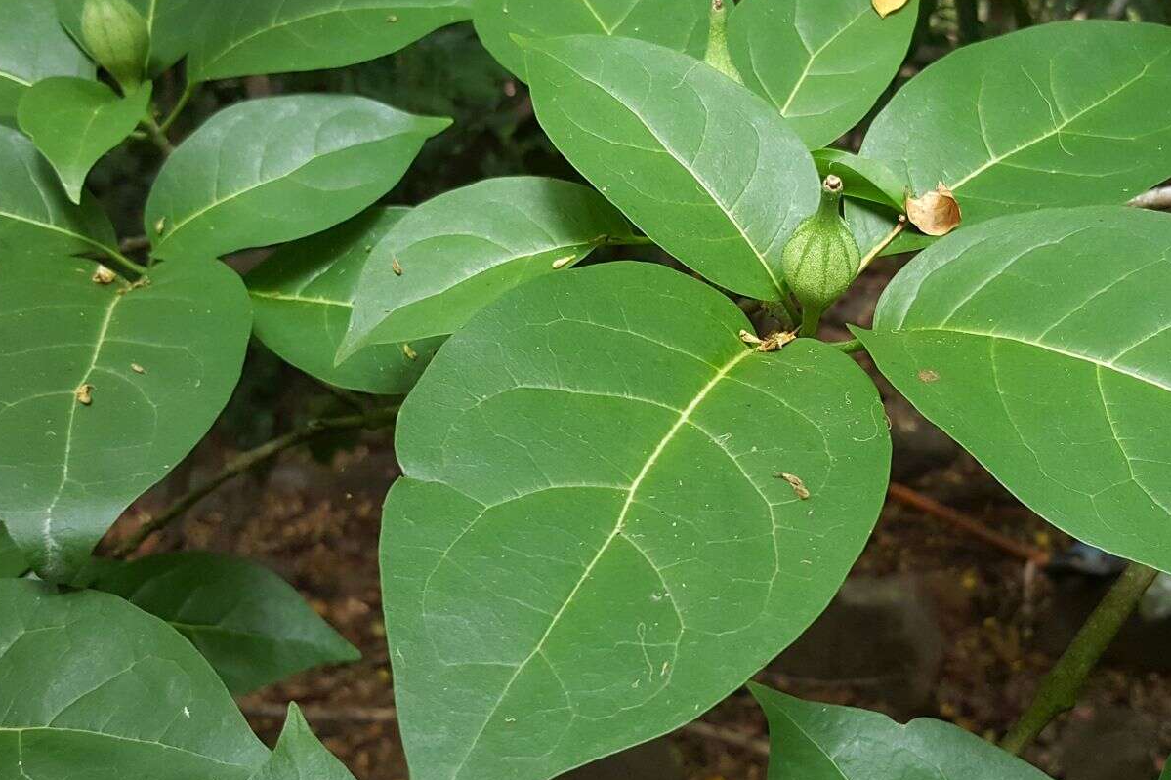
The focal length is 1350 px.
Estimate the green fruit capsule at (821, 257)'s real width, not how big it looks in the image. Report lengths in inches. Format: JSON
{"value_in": 0.5}

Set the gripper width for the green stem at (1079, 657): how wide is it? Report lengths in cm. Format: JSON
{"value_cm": 0.7}

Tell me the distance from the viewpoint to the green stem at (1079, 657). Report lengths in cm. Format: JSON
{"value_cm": 26.7}

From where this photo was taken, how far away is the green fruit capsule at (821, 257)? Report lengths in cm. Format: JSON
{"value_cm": 24.1}

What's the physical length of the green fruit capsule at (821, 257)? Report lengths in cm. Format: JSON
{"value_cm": 2.9}

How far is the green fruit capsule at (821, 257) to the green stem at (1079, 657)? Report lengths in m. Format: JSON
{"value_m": 0.097}

